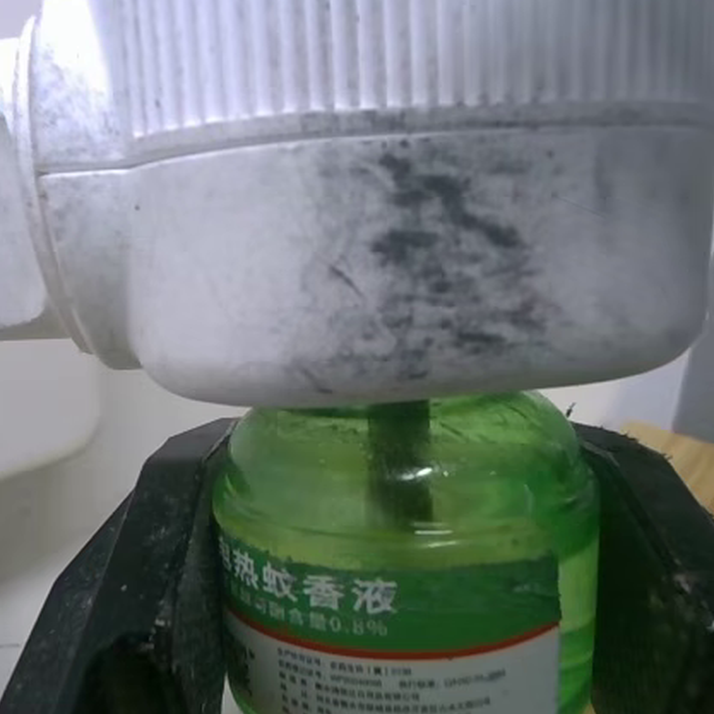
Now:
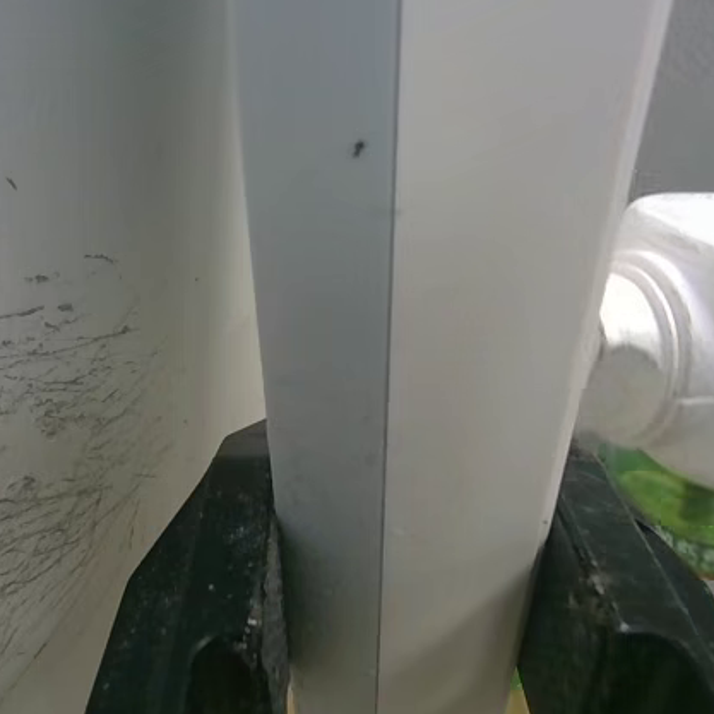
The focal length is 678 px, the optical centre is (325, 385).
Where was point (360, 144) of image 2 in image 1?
out of view
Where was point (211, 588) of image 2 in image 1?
on the gripper
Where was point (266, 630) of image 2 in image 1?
on the gripper
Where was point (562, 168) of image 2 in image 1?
out of view
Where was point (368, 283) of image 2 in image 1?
out of view
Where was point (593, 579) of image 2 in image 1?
on the gripper
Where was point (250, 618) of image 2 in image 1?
on the gripper
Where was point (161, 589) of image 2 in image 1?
on the gripper
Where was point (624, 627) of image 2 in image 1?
on the gripper
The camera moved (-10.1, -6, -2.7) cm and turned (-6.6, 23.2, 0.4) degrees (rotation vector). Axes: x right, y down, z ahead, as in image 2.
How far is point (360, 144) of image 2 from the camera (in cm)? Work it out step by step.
In image 1: out of view, so can't triangulate
Depth ≈ 5.0 cm
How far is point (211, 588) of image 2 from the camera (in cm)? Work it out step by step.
In image 1: it moves with the camera, so can't triangulate
Depth ≈ 6.3 cm
